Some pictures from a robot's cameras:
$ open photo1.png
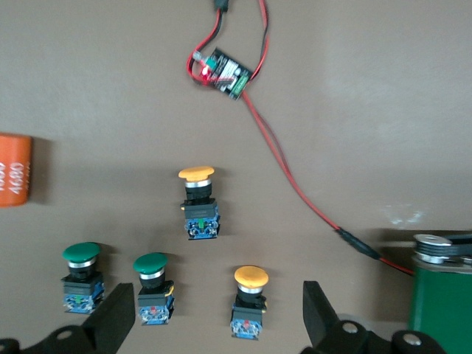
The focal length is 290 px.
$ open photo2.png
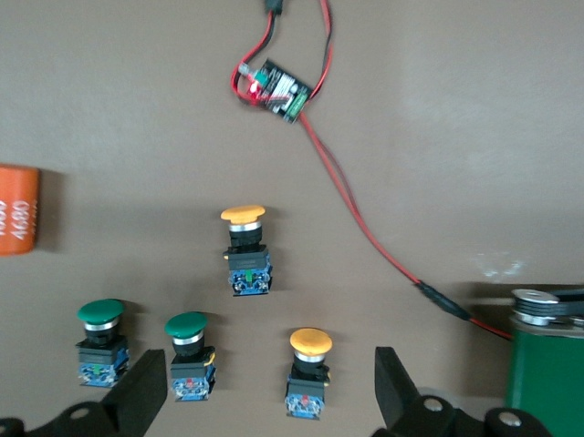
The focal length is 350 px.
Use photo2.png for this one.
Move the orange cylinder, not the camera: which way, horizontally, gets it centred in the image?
right

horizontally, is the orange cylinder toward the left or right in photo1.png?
left

